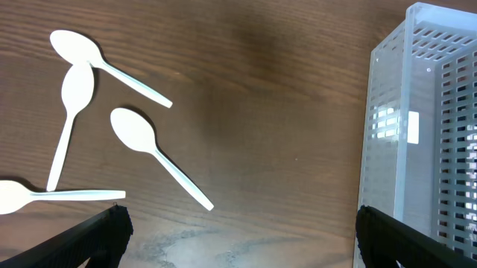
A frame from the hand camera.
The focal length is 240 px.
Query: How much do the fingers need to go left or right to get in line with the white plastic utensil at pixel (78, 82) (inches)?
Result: From here, 7.9 inches to the left.
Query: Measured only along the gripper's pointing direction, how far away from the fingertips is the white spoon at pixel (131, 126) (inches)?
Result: 8.0 inches along the approach axis.
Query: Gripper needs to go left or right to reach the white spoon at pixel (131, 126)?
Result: From what I can see, left.
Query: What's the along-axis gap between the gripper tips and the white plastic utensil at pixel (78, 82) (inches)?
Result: About 8.9 inches along the axis.
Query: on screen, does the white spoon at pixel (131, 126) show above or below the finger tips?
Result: In the photo, the white spoon at pixel (131, 126) is above the finger tips.
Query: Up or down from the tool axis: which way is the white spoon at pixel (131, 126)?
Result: It's down.
